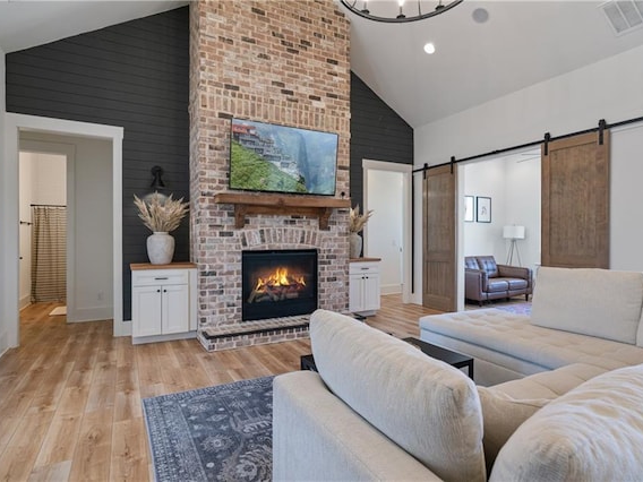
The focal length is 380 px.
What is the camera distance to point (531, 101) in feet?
15.6

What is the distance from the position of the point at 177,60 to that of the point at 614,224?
17.7ft

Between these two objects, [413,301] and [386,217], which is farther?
[386,217]

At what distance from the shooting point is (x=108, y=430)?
2333 millimetres

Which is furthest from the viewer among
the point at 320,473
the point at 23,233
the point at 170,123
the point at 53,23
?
the point at 23,233

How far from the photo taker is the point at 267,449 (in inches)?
81.7

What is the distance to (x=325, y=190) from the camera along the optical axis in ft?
15.9

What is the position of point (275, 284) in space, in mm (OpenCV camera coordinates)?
(-554, 530, 4675)

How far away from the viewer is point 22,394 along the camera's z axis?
113 inches

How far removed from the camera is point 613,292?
247cm

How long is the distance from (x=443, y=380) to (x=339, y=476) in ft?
1.26

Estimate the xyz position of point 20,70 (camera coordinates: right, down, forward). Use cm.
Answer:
(-316, -179, 412)

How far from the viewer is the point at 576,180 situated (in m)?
4.31

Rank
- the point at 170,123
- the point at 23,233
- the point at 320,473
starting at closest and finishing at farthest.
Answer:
the point at 320,473 < the point at 170,123 < the point at 23,233

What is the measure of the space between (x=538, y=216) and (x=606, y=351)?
21.0 ft

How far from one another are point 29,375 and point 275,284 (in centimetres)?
242

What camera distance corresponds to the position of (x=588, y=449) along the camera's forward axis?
613 mm

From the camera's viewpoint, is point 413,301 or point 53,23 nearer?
point 53,23

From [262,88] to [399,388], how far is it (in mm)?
4339

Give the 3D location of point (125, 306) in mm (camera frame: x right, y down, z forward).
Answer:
(-2326, 772, 4616)

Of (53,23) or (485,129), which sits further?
(485,129)

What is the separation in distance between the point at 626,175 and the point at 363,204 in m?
3.40

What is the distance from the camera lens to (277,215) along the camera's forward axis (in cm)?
467
